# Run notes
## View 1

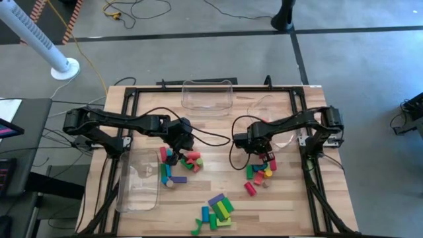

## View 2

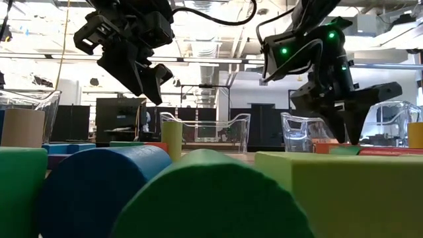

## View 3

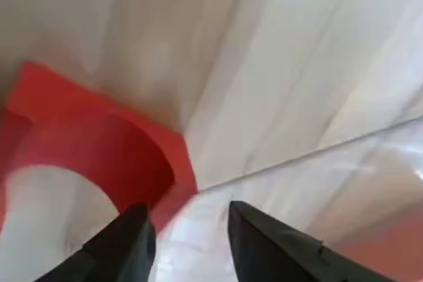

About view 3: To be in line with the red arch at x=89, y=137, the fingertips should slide 3.4 cm left.
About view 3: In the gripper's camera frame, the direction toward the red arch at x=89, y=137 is up.
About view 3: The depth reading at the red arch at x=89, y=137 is 12.3 cm.
